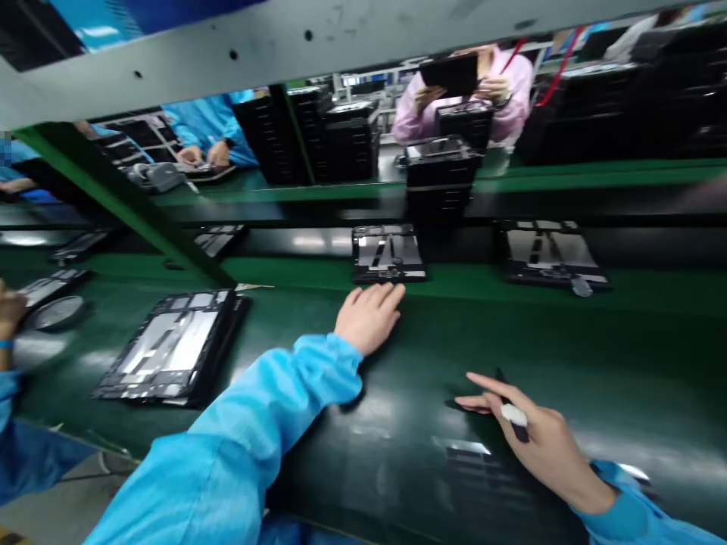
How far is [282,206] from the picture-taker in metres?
1.263

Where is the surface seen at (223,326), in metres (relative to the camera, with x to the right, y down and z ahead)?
(-0.256, 0.131, 0.412)

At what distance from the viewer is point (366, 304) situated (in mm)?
367

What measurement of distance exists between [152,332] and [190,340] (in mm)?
89

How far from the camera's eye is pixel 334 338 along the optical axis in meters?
0.331

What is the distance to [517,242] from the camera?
565mm

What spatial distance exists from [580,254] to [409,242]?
1.061ft

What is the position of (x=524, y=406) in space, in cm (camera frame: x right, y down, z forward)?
(15.9, 17.9, 26.3)

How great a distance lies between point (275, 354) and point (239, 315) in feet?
0.652

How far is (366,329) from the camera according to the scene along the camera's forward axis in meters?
0.331

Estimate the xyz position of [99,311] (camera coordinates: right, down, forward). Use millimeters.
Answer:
(-651, 127, 516)

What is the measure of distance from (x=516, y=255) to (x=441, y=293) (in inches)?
8.01

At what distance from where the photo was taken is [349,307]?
1.213ft

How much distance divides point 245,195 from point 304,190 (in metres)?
0.407

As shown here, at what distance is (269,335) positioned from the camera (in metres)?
0.441

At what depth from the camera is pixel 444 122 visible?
847 millimetres

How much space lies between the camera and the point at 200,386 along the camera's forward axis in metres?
0.333

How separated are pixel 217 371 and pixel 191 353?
6.0 centimetres
